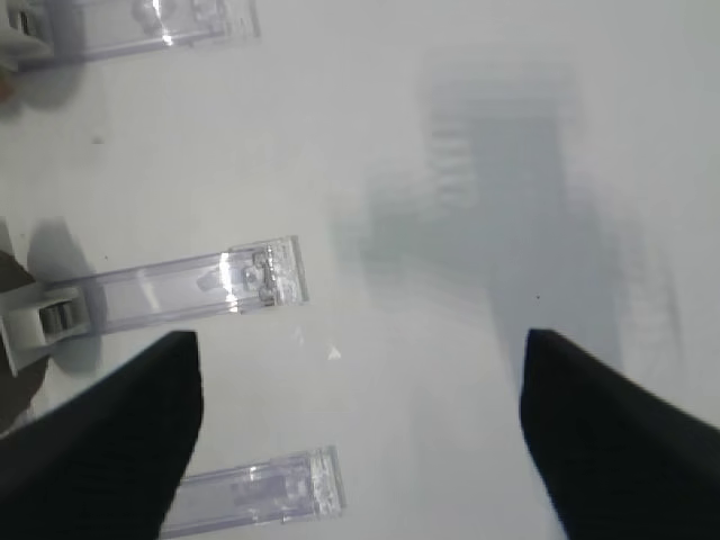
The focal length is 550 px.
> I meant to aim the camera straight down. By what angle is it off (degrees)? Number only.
8
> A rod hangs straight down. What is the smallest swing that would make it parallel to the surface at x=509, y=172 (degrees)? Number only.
90
